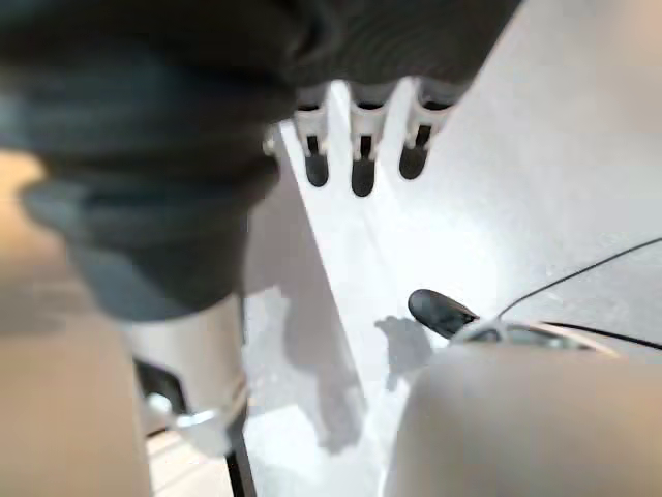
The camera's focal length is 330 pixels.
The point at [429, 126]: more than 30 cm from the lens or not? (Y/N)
N
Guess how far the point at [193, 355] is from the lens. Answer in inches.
The point at [193, 355] has a depth from the camera of 2.7 in.
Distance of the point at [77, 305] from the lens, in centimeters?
The depth of the point at [77, 305] is 15.4 cm.
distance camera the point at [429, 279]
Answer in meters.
Looking through the camera, the point at [429, 279] is about 0.632 m away.
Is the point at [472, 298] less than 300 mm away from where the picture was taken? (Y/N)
N
